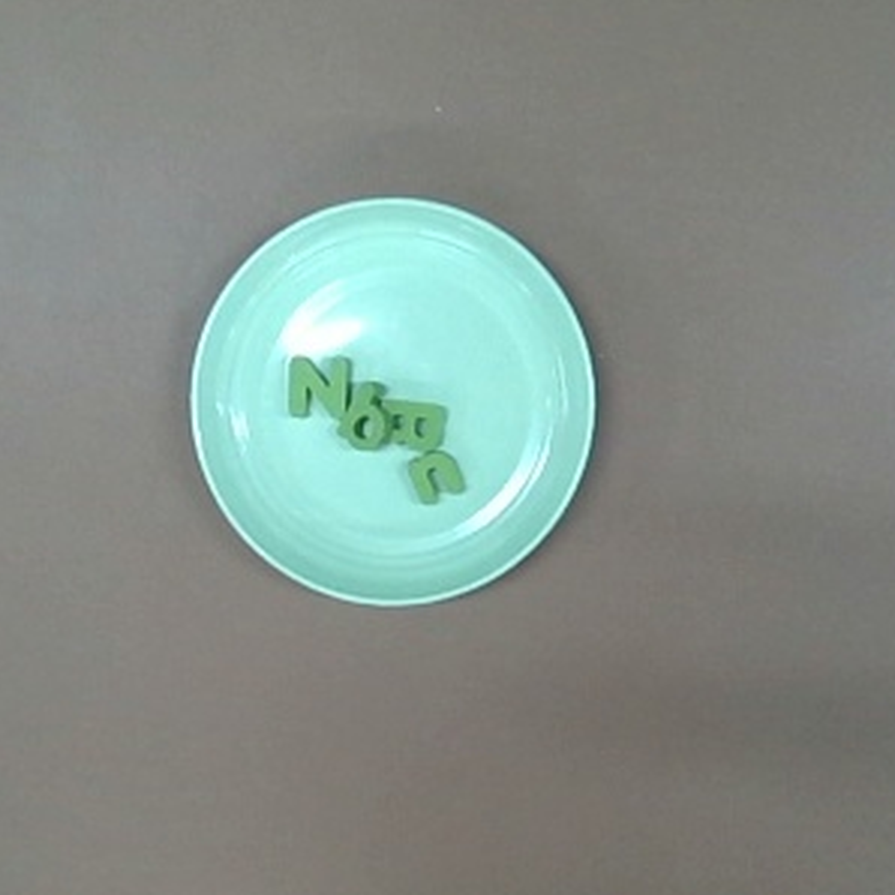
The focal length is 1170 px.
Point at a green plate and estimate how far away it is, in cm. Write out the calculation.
Position in the image: (391, 403)
Edge pixels: (393, 199), (393, 605)
Size in the image = 605 - 199 = 406 px
Real size: about 19.9 cm
Depth = focal length * real size / size in the image = 1170 * 19.9 / 406 = 57.3 cm
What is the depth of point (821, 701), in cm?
61.9
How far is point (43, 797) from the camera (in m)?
0.642
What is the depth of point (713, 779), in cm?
62.8
